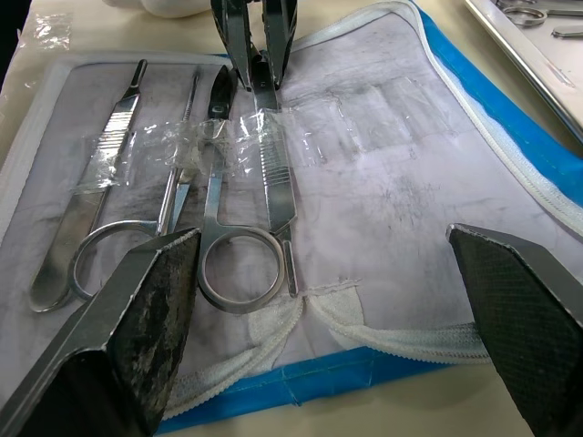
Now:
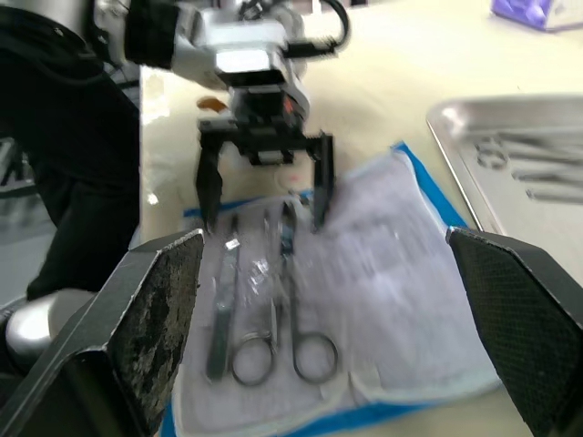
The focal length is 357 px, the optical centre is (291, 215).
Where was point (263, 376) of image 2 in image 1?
hidden
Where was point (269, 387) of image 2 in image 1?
hidden
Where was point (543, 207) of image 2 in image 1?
out of view
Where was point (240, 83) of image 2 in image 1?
out of view
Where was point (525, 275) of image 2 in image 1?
on the gripper
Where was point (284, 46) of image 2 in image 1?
out of view
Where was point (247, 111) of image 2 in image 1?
out of view
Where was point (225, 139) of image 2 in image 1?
out of view
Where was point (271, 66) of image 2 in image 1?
out of view
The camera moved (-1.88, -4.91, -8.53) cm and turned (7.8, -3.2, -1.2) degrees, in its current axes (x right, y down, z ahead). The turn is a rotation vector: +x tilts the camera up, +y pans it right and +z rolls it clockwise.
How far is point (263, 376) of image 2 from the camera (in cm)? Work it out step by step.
In image 1: hidden, so can't triangulate
Depth by eye ≈ 17.0 cm
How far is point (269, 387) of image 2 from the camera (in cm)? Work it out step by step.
In image 1: hidden, so can't triangulate
Depth by eye ≈ 16.6 cm
